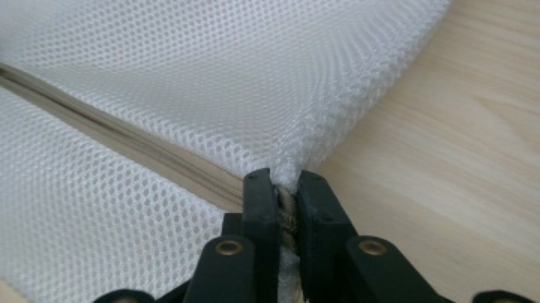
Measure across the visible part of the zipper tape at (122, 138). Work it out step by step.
Actual span ≈ 1.7 cm
Opposite edges: (103, 145), (118, 118)
Span in the image = √((118 − 103)² + (145 − 118)²) = 31 px
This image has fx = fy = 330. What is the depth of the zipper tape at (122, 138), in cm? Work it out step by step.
Distance from the camera = focal length × actual span ÷ span in the image = 330 × 1.7 ÷ 31 = 18.1 cm
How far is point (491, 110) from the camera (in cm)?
17.3
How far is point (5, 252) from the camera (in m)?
0.172
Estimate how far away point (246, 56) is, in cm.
18.8
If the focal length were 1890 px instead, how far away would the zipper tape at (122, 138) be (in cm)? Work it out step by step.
Distance from the camera = focal length × actual span ÷ span in the image = 1890 × 1.7 ÷ 31 = 103.6 cm
